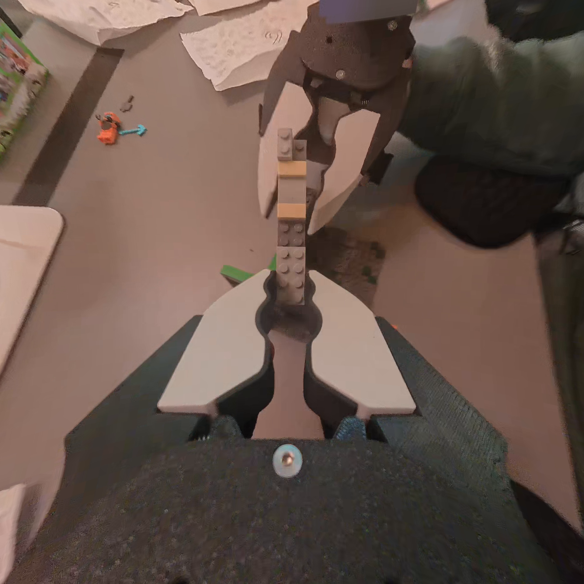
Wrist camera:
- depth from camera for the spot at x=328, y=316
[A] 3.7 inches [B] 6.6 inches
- [A]
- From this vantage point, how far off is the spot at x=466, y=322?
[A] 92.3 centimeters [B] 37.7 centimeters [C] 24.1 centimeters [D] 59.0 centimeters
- [C]
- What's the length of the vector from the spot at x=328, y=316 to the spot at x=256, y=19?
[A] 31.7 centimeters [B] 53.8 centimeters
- [B]
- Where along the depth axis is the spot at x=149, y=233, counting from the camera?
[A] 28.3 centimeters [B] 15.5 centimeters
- [A]
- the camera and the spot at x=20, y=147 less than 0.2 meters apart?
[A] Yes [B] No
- [B]
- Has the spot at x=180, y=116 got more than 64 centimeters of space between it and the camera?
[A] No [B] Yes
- [A]
